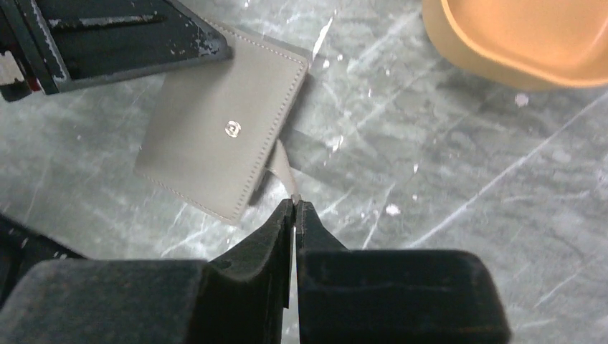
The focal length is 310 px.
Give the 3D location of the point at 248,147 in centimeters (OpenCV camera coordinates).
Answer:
(-3.6, -1.4, 18.1)

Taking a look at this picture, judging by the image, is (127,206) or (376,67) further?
(127,206)

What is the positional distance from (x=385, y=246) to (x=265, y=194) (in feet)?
0.272

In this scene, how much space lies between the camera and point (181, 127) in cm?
18.9

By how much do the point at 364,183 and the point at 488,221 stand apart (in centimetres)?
7.8

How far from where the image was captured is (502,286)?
191mm

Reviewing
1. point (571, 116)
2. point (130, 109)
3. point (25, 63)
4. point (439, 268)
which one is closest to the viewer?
point (439, 268)

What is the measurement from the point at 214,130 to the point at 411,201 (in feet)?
0.414

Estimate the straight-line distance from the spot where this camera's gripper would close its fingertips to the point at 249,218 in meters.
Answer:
0.066

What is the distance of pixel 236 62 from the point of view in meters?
0.178

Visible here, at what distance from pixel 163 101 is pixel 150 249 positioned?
10.4cm

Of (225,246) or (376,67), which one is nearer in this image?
(376,67)

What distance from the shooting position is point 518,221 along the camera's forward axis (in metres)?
0.184

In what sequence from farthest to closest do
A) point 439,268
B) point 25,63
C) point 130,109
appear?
1. point 130,109
2. point 25,63
3. point 439,268

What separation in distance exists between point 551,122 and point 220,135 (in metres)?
0.189

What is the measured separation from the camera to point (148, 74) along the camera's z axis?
0.469 ft

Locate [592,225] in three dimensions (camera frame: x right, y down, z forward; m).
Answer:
(0.165, 0.032, 0.179)

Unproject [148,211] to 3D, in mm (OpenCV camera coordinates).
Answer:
(-111, 28, 213)

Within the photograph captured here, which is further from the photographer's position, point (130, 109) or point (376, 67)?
point (130, 109)

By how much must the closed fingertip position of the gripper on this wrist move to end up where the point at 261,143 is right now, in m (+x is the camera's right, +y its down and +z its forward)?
(-0.022, -0.034, 0.030)

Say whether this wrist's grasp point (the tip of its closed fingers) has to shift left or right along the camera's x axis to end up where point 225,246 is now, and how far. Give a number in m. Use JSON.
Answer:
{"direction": "left", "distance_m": 0.051}

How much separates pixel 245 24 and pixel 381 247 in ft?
0.526

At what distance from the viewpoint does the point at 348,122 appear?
0.613ft

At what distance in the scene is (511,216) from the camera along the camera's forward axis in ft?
0.603

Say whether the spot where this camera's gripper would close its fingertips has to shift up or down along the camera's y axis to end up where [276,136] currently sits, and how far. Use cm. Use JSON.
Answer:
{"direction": "up", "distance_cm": 3.8}

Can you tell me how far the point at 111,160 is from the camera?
0.689ft

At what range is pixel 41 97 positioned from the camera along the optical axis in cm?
20.9
